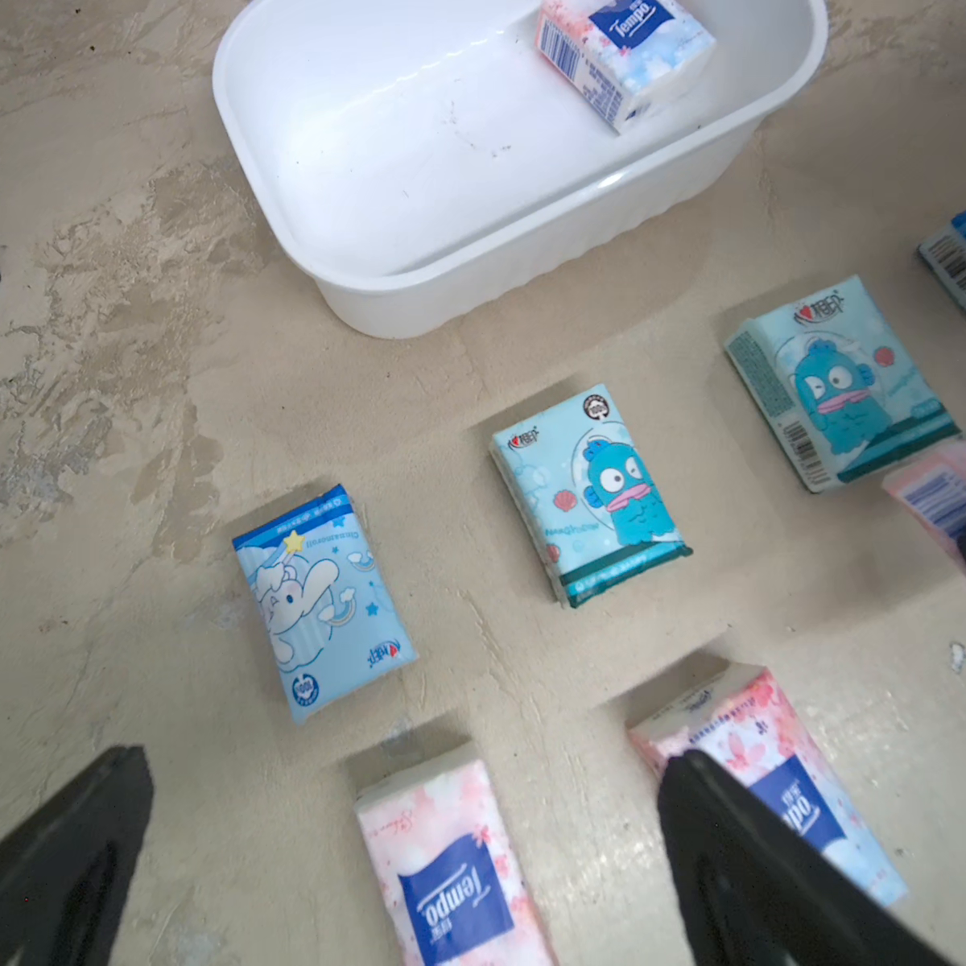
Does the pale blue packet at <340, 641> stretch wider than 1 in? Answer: yes
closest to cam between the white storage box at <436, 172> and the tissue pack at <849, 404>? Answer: the tissue pack
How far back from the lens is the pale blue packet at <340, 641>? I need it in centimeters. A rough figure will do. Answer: around 21 cm
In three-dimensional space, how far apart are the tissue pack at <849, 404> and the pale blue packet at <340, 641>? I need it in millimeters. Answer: around 217 mm
